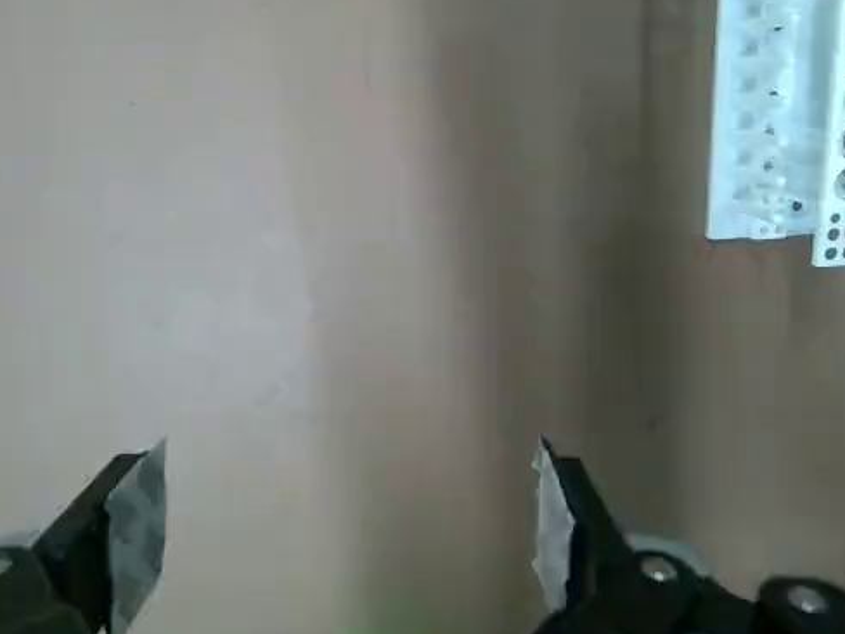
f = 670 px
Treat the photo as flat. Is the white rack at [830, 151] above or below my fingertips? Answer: The white rack at [830, 151] appears above the fingertips in the photo.
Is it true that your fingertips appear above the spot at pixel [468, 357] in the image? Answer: No.
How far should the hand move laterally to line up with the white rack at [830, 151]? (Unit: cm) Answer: That's 30.6 cm to the right.
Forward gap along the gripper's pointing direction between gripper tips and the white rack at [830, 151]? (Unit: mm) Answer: 320 mm or so.
